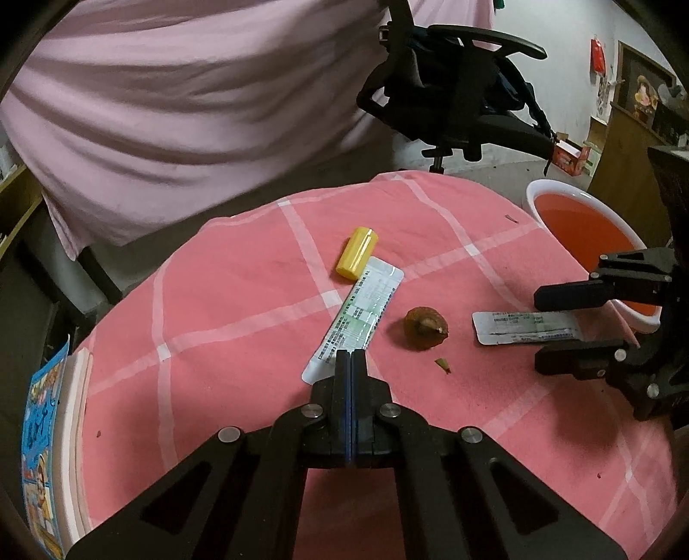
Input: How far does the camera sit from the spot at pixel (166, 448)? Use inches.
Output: That's 3.4 inches.
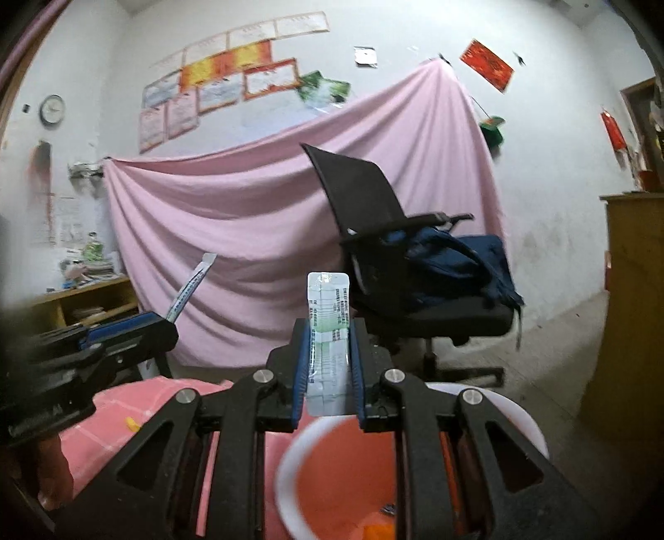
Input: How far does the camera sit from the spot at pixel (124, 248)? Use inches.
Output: That's 37.2 inches.
